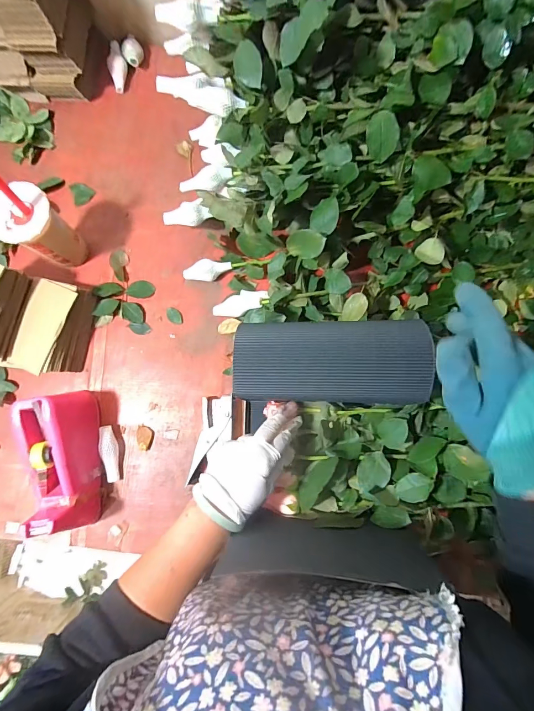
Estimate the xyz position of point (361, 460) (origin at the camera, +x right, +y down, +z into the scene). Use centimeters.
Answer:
(12.7, 14.0, 48.1)

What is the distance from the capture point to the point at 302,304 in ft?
1.839

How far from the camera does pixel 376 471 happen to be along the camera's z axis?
1.546 ft

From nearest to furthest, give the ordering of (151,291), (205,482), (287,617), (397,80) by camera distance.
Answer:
(287,617), (205,482), (397,80), (151,291)

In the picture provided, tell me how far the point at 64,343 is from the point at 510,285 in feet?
2.335

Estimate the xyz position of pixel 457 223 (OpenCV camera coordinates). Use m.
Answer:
(0.294, -0.203, 0.554)

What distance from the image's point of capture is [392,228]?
0.556 metres

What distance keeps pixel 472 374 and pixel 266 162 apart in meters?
0.443

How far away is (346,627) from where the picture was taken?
270 millimetres

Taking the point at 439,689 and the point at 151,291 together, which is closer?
the point at 439,689

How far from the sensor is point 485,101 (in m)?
0.462

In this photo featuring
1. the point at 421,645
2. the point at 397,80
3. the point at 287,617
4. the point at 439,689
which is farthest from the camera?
the point at 397,80

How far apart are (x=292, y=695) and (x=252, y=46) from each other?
25.58 inches

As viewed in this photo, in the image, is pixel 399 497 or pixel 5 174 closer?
pixel 399 497

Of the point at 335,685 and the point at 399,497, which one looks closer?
the point at 335,685

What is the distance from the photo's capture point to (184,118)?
67.5cm

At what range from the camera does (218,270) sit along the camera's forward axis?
591mm

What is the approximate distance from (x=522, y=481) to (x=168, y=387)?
481mm

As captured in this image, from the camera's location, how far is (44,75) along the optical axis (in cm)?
61.5

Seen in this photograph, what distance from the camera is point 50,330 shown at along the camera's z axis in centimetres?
55.9

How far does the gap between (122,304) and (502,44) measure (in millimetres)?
637

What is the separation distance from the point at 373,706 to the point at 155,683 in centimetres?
13.8

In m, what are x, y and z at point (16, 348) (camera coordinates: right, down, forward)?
(-0.397, -0.012, 0.571)
